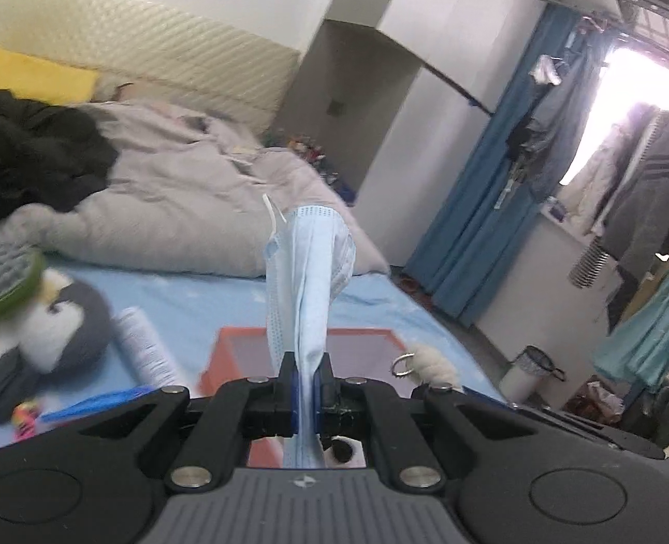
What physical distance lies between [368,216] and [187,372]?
6.017 feet

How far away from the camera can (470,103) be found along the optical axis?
2.102 metres

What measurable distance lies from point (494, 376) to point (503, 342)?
287 mm

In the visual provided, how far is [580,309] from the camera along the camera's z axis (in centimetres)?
196.4

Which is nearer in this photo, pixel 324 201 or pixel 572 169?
pixel 324 201

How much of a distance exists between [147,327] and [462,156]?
7.579 ft

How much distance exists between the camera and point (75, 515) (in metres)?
0.041

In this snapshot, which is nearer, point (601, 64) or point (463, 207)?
point (601, 64)

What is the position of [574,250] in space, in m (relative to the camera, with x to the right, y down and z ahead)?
(1.438, -0.128, 2.002)

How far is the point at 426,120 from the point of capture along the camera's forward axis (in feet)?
6.634

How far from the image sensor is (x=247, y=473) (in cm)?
6.1

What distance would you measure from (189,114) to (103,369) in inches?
50.47

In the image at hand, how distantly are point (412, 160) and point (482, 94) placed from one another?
64.9cm

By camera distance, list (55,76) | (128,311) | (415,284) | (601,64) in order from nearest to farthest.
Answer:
(128,311), (55,76), (601,64), (415,284)

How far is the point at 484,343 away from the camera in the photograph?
2424 mm

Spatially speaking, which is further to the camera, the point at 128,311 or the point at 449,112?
the point at 449,112

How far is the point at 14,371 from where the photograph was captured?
1.045 feet

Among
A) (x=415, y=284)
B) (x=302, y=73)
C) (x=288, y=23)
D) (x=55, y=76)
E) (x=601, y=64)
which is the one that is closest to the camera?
(x=55, y=76)

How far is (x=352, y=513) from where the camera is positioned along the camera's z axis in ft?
0.172

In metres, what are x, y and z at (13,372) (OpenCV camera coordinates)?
(-0.362, 0.115, 0.319)

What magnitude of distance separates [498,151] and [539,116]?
1.049 meters

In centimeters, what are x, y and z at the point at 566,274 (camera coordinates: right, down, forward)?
(140.2, 1.3, 204.8)

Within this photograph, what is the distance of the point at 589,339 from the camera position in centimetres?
190.3
